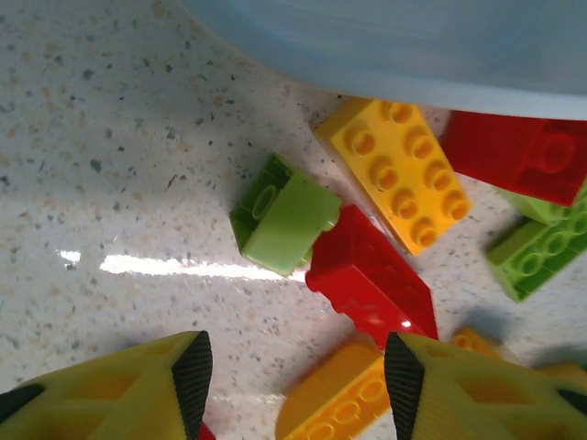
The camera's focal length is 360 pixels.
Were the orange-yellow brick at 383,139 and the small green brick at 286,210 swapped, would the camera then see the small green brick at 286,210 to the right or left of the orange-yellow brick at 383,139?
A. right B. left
A

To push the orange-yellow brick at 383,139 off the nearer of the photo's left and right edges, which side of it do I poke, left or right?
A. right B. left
B

